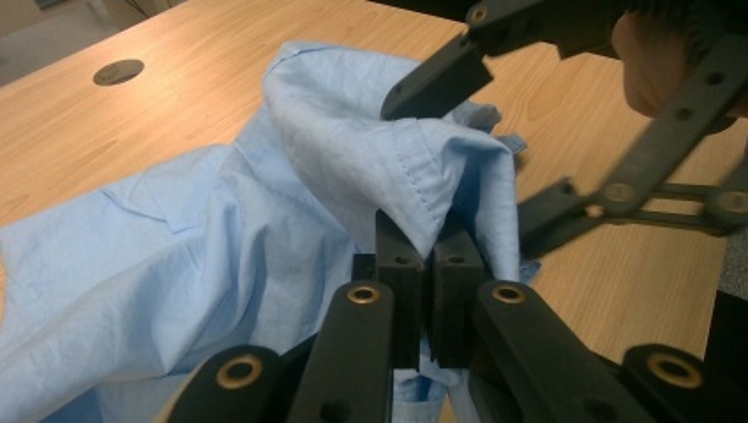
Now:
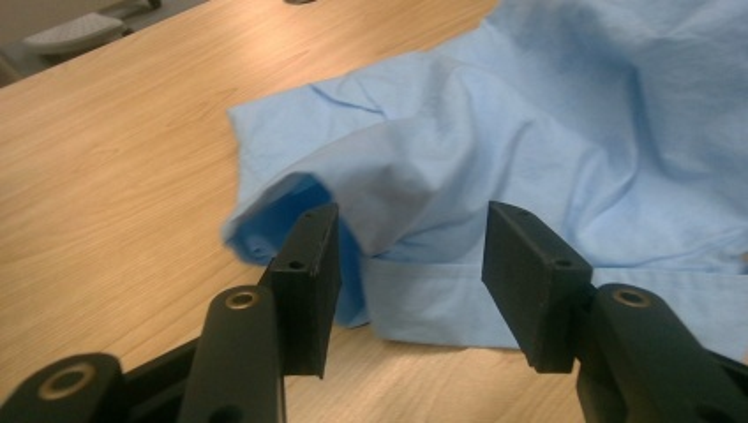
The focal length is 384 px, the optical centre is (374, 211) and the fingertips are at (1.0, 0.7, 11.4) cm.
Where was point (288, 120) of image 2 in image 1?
[72, 238]
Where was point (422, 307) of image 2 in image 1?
out of view
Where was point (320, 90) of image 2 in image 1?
[111, 195]
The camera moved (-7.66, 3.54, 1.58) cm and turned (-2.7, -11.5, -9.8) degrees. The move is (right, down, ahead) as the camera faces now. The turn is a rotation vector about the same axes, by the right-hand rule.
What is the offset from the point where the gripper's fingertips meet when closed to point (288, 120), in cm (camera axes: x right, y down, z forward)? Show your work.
Match in image 1: (72, 238)
Lens distortion: small
With the camera's turn undone = (72, 238) rotated by (2.7, 11.5, 9.8) degrees = (182, 178)
Disparity in x = 182 - 288 = -106 px
Pixels from centre = 182 - 374 = -192 px
Depth = (focal length * move right - pixels from centre * move ahead) / disparity = (384 * (-7.66) - (-192) * 1.58) / (-106) = (-2941.44 - (-303.36)) / (-106) = -2638.08 / (-106) = 24.9 cm
Right of the camera = (x - centre x) * depth / focal length = (288 - 374) * 24.9 / 384 = -5.6 cm
Down from the camera = (y - centre y) * depth / focal length = (120 - 211) * 24.9 / 384 = -5.9 cm
From the fingertips = (right, down, depth) - fingertips = (-5.6, -5.9, 24.9) - (1.0, 0.7, 11.4) = (-6.6, -6.6, 13.5) cm
Is that point where the fingertips would close? no
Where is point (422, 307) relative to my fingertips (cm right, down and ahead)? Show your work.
Match in image 1: out of view, so can't triangulate
Depth by eye: about 16.5 cm
Right of the camera = (x - centre x) * depth / focal length = (422 - 374) * 16.5 / 384 = 2.1 cm
Down from the camera = (y - centre y) * depth / focal length = (307 - 211) * 16.5 / 384 = 4.1 cm
From the fingertips = (right, down, depth) - fingertips = (2.1, 4.1, 16.5) - (1.0, 0.7, 11.4) = (1.1, 3.4, 5.1) cm
Is that point where the fingertips would close? no
